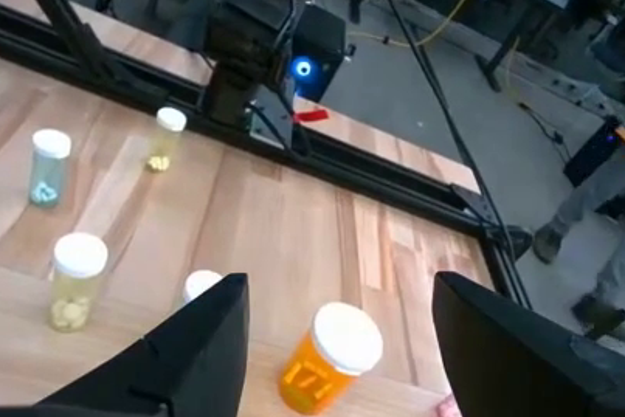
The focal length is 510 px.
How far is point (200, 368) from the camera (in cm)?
6.9
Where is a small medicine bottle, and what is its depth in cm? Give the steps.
Pixel: (79, 248)
Endpoints: (53, 281), (99, 283)
Span in the image = sqrt((99 - 53)^2 + (283 - 281)^2) = 46 px
True span ≈ 2.3 cm
Depth = focal length * true span / span in the image = 510 * 2.3 / 46 = 25.5 cm
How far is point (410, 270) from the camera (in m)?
0.55
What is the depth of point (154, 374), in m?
0.06
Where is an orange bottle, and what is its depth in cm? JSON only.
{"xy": [341, 348], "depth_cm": 28.5}
